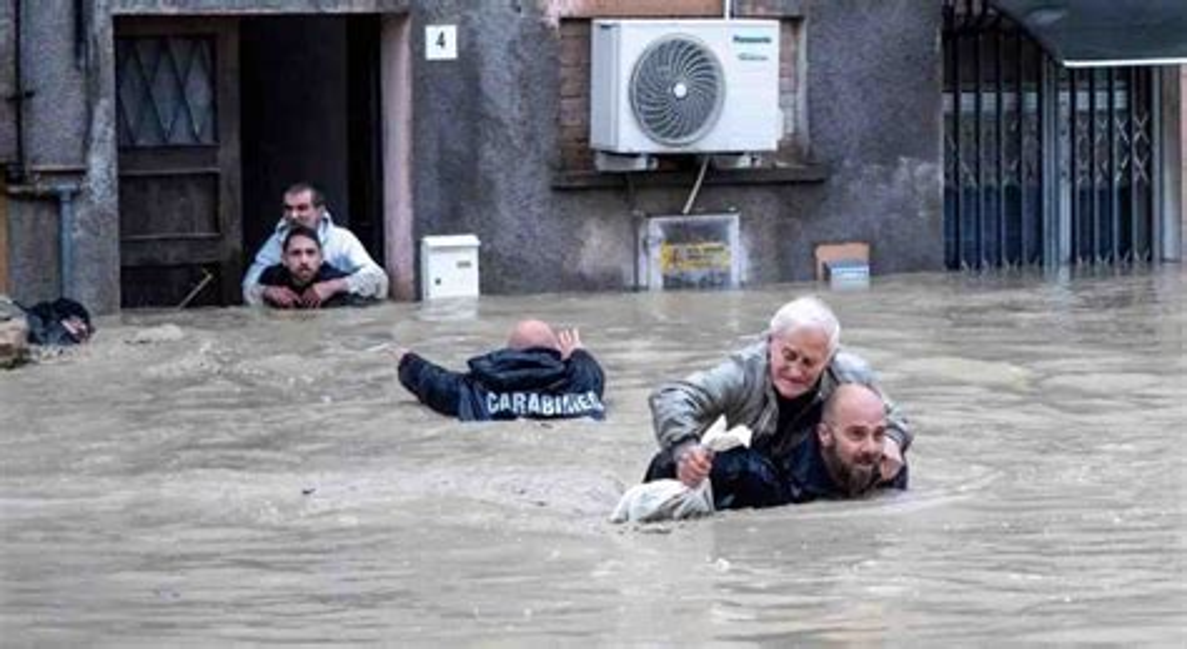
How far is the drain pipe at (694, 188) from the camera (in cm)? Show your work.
Endpoints: (707, 155), (685, 215)
Actual size ~ 42.0 cm
Size in pixels = sqrt((707 - 685)**2 + (215 - 155)**2) = 64 px
Focal length ~ 3000 px
Depth = focal length * actual size / size in pixels = 3000 * 42.0 / 64 = 1968.8 cm
